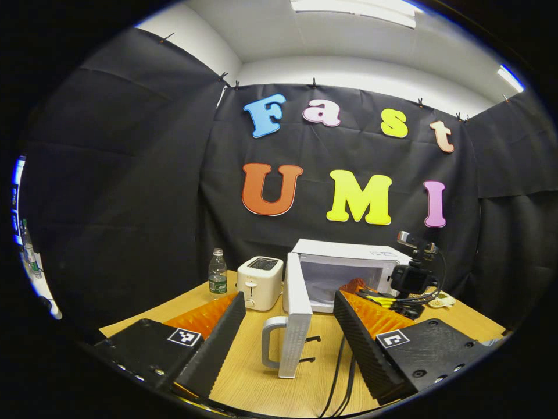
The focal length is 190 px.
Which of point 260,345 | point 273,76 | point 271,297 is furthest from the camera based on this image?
point 273,76

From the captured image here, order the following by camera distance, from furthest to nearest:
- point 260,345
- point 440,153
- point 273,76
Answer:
point 273,76, point 440,153, point 260,345

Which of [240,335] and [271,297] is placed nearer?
[240,335]

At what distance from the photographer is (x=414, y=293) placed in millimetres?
226

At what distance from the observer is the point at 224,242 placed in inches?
35.47

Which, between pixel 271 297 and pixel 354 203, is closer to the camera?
pixel 271 297

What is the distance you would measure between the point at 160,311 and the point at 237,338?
24.3cm

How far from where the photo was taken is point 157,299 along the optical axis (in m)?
0.642

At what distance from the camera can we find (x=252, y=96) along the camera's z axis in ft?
3.136

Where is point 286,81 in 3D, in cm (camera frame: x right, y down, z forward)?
(2.0, -99.4, 97.5)

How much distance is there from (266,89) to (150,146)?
81.5cm

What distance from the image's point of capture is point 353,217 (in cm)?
84.1

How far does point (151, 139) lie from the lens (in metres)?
0.611

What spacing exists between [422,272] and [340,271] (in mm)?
341

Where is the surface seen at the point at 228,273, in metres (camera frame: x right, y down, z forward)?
(-0.243, 0.341, 0.798)

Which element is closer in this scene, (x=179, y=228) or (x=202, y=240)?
(x=179, y=228)

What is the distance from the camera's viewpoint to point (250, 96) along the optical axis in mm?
955

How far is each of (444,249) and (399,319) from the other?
1070 millimetres

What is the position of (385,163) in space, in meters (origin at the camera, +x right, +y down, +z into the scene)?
(0.566, -0.287, 0.839)

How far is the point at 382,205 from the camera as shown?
2.691ft

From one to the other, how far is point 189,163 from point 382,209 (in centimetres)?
99.2

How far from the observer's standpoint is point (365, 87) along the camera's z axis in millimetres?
895

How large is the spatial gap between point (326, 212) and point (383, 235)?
1.063 feet
